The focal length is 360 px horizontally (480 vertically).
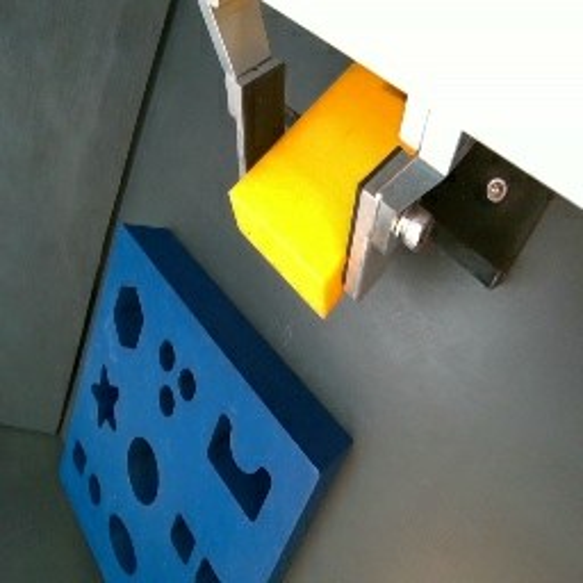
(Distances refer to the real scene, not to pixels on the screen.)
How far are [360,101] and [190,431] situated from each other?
0.665 feet

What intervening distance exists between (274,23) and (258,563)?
0.292 metres

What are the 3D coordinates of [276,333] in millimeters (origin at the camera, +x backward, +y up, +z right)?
(-279, -23, -6)

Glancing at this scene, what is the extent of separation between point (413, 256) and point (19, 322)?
0.435 meters

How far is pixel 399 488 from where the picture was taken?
0.752 feet

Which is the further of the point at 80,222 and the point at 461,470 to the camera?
the point at 80,222

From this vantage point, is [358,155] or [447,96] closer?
[447,96]

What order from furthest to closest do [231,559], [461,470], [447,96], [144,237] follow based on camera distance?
[144,237] → [231,559] → [461,470] → [447,96]

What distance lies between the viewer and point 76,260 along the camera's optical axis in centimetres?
39.7

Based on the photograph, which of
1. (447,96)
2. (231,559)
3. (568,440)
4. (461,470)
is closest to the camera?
(447,96)

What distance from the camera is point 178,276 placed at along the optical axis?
0.290m

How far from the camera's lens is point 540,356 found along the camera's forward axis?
0.186 meters

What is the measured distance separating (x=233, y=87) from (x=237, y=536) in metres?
0.210

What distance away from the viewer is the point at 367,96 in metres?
0.175

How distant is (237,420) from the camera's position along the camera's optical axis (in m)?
0.237

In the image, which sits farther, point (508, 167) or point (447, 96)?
point (508, 167)

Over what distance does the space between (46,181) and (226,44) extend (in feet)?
1.061

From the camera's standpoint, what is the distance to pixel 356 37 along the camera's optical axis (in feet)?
0.267

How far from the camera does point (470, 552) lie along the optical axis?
20.7 centimetres

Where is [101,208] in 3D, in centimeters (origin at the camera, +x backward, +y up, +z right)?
(-38.1, 6.9, -19.7)

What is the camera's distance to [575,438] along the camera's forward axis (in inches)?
7.06

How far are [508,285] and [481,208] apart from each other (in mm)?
35

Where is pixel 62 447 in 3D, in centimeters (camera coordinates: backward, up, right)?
(-46.5, -15.2, -29.3)
